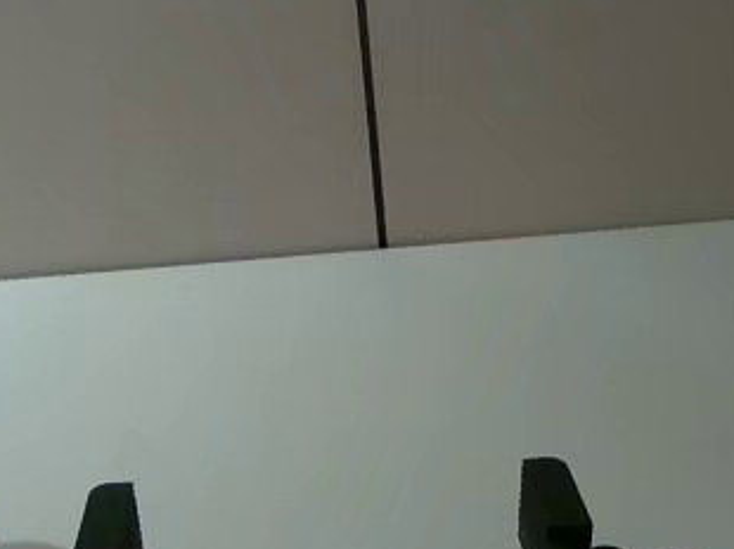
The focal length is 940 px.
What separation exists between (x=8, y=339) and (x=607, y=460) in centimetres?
30.1

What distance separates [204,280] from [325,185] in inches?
3.32

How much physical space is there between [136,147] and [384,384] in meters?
0.175

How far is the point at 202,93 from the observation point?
0.452 m

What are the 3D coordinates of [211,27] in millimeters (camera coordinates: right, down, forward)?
(-73, -117, 430)

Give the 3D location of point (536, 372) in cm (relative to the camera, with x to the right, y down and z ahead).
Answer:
(7.7, 4.4, 43.5)

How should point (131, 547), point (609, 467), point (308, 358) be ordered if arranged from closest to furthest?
1. point (131, 547)
2. point (609, 467)
3. point (308, 358)

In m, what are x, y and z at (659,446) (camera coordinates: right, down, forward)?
(0.121, 0.071, 0.400)

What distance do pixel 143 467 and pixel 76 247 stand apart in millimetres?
157

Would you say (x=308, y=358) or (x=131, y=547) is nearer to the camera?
(x=131, y=547)

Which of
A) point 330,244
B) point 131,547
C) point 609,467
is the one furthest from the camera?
point 330,244

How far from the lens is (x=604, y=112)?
0.465 meters

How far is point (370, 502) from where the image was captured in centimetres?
38.8

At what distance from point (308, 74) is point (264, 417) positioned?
0.539ft

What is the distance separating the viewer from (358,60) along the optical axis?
44.3 cm

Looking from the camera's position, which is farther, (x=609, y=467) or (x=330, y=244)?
(x=330, y=244)

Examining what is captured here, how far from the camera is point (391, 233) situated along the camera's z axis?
1.666 ft

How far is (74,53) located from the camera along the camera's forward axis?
17.18 inches

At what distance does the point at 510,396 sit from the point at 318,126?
0.529ft

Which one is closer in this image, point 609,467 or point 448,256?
point 609,467

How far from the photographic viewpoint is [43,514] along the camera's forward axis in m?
0.392

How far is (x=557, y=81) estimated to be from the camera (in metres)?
0.454

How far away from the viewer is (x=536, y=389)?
0.427 m
